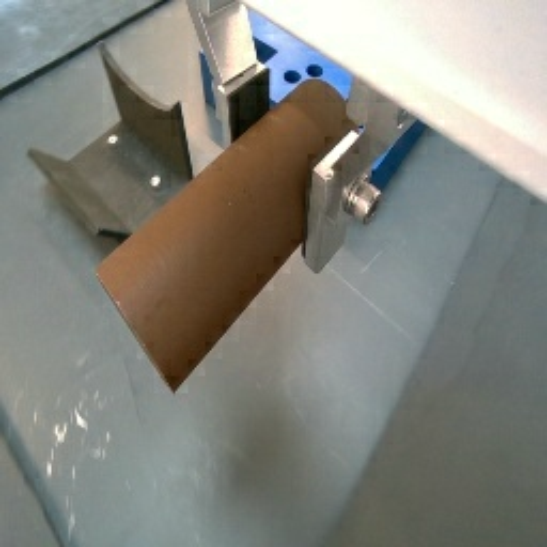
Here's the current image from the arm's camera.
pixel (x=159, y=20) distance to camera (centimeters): 50.3
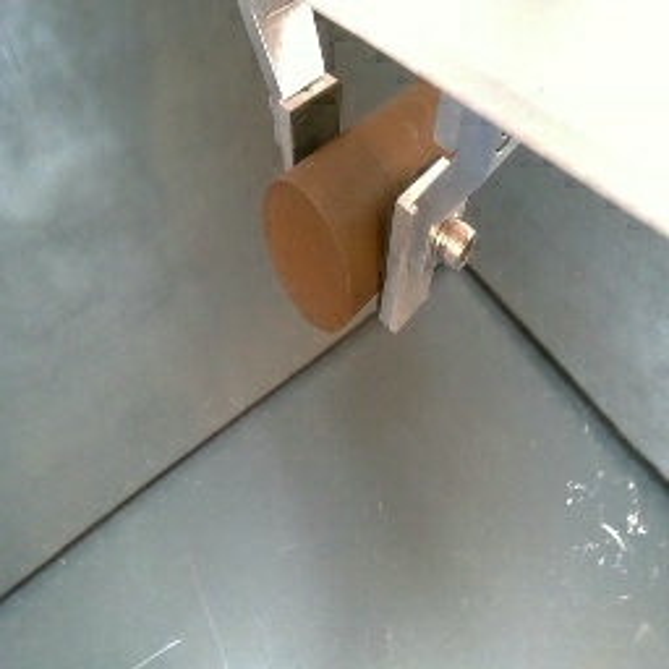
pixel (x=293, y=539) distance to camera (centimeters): 24.0
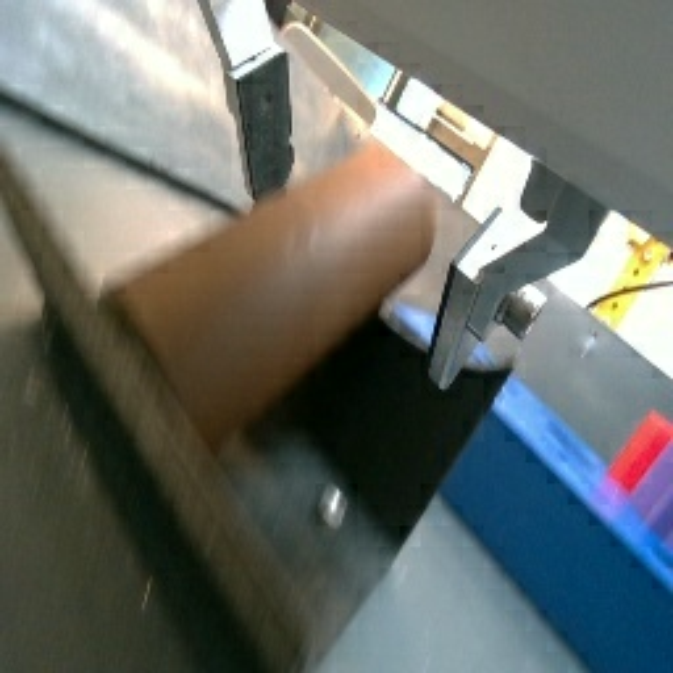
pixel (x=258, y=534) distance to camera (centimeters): 11.6
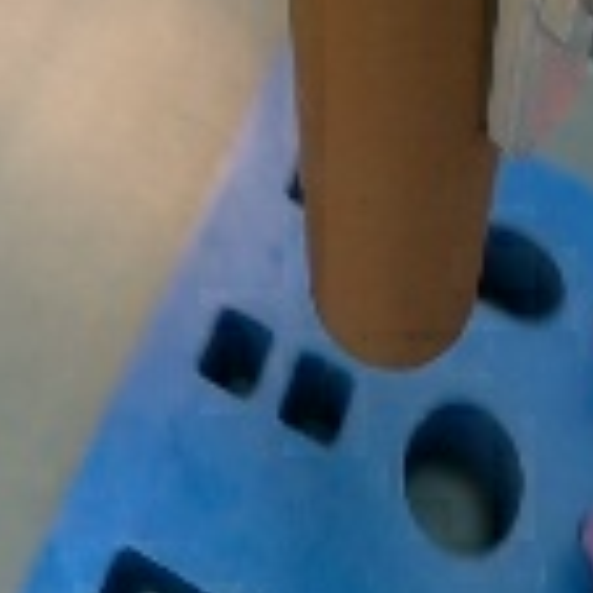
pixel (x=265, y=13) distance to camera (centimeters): 43.0
